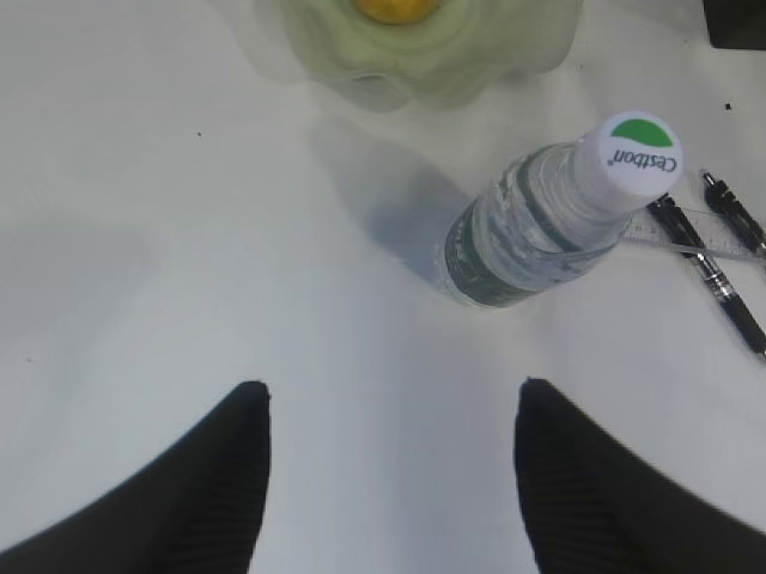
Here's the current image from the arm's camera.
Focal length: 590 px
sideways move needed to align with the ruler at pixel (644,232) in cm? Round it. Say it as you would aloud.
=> sixteen centimetres to the right
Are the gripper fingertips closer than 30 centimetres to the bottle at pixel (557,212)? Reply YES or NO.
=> YES
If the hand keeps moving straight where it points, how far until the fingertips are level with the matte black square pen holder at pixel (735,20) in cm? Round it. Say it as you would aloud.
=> thirty-four centimetres
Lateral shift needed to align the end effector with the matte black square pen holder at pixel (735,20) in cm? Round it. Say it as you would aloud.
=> twenty-three centimetres to the right
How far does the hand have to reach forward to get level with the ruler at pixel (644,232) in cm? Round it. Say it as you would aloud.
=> twenty-seven centimetres
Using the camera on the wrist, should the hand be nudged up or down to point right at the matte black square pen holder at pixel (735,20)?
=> up
